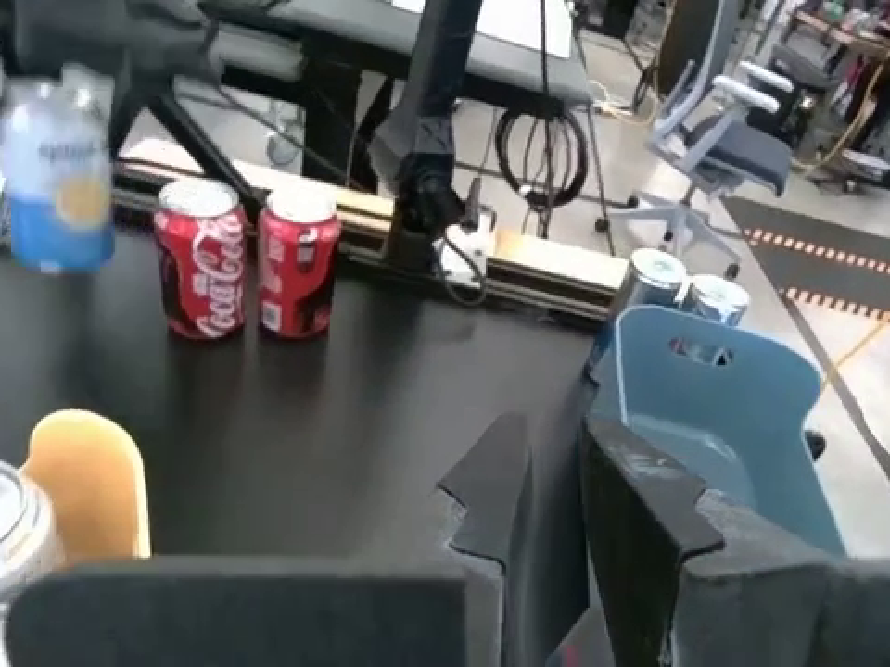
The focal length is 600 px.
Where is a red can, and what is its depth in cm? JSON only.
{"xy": [199, 221], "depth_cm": 44.1}
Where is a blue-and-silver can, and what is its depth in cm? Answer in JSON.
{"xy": [54, 156], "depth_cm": 39.6}
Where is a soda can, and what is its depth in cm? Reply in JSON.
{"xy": [657, 275], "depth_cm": 52.8}
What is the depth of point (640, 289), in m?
0.531
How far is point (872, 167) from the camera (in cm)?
428.2
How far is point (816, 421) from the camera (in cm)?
209.6
